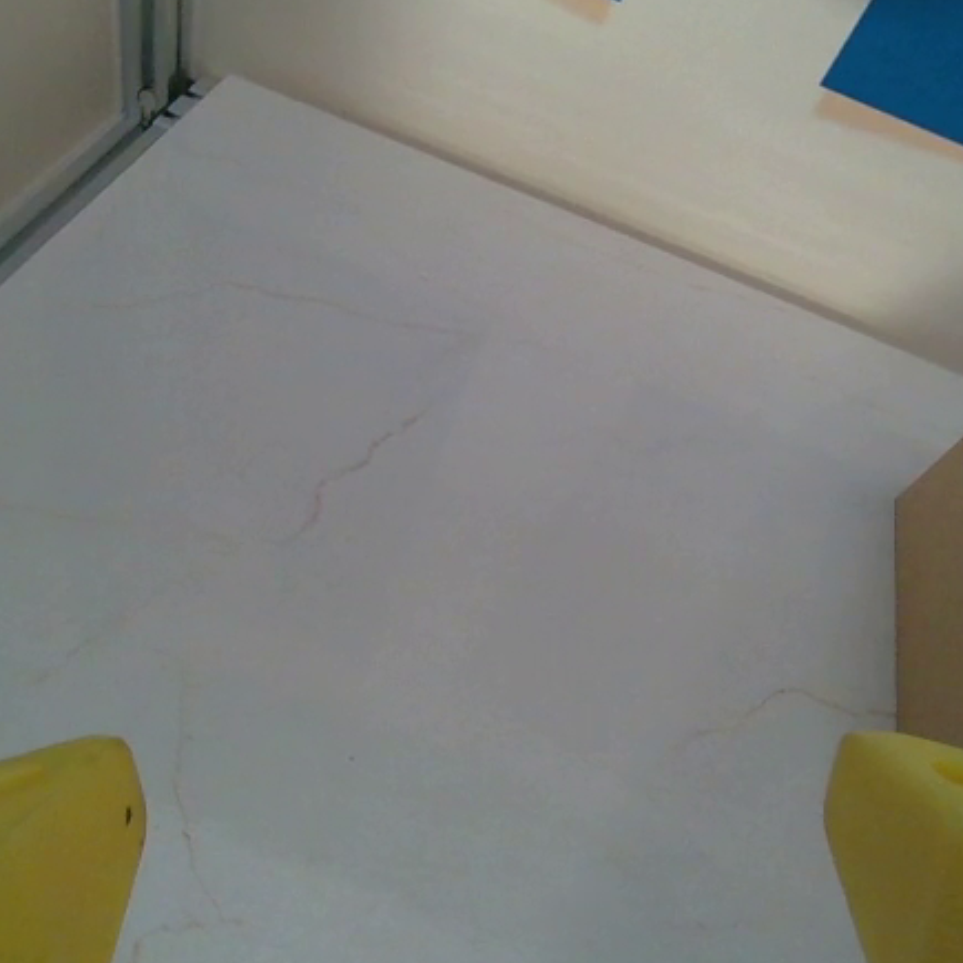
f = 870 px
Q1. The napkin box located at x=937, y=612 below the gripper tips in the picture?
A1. no

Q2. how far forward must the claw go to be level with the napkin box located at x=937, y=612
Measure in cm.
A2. 26.2 cm

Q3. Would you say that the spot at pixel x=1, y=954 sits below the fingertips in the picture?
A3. yes

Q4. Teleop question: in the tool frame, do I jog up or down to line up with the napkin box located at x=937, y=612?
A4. down

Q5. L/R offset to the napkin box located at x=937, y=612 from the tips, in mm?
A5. right by 213 mm

